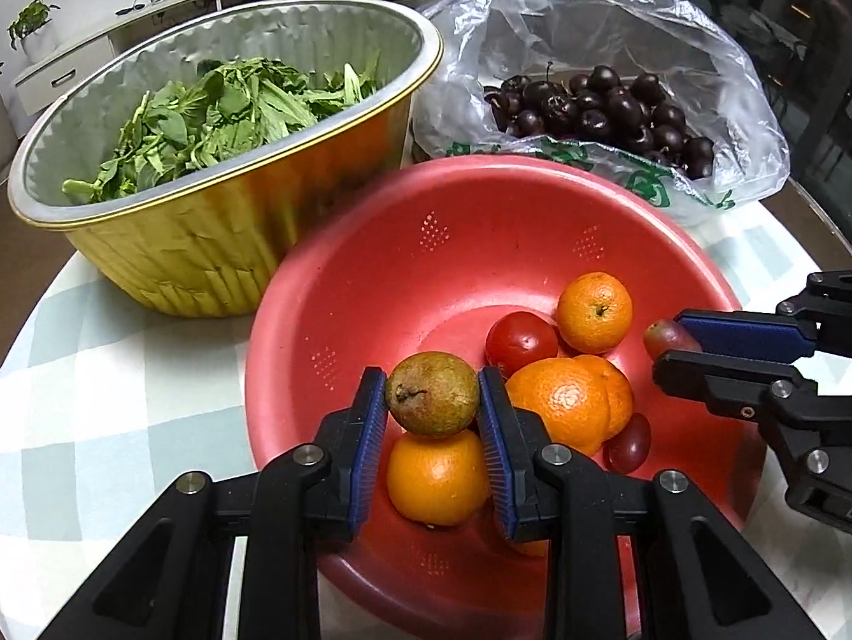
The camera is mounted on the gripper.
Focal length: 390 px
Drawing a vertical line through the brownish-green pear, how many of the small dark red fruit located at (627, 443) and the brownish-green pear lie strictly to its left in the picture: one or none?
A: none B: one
A: none
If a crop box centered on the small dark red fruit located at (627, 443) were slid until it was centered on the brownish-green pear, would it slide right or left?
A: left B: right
A: left
